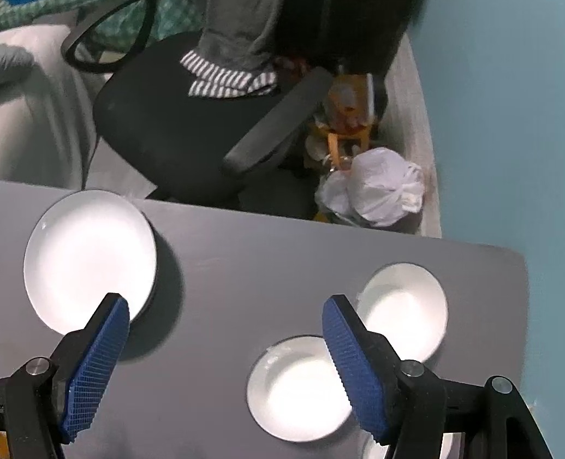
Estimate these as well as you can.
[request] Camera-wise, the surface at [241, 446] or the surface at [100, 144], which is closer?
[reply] The surface at [241, 446]
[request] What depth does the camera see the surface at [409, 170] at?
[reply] Approx. 29.9 inches
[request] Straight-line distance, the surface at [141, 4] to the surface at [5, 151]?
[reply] Approx. 33.1 inches
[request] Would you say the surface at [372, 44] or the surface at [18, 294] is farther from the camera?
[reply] The surface at [372, 44]
